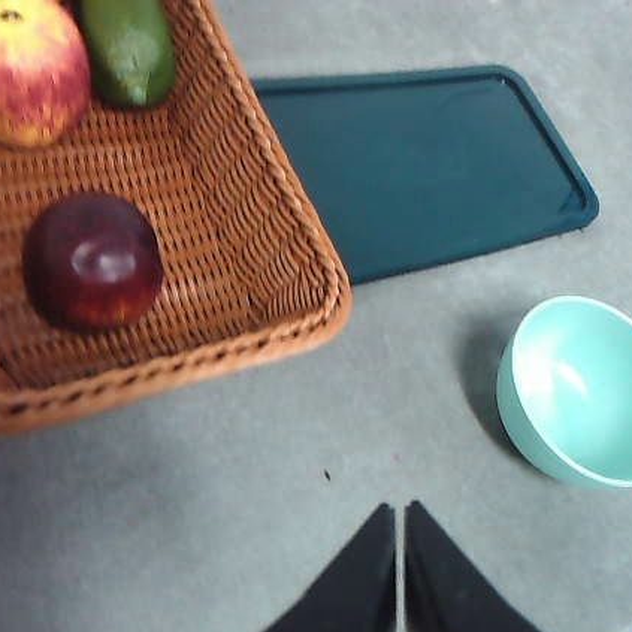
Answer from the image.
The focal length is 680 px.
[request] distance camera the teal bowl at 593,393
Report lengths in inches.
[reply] The depth of the teal bowl at 593,393 is 18.1 inches.
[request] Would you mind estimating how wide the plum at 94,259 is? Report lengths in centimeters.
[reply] The width across the plum at 94,259 works out to 6.1 centimeters.
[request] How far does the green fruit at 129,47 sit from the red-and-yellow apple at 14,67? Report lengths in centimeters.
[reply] Going straight from the red-and-yellow apple at 14,67 to the green fruit at 129,47 covers 6.8 centimeters.
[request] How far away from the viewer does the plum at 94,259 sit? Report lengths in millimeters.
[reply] The z-distance from the camera to the plum at 94,259 is 304 millimeters.
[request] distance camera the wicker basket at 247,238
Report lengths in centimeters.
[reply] The camera sees the wicker basket at 247,238 at a depth of 38.7 centimeters.
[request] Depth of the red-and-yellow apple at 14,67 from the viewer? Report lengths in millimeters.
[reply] From the viewpoint of this photo, the red-and-yellow apple at 14,67 is 326 millimeters away.
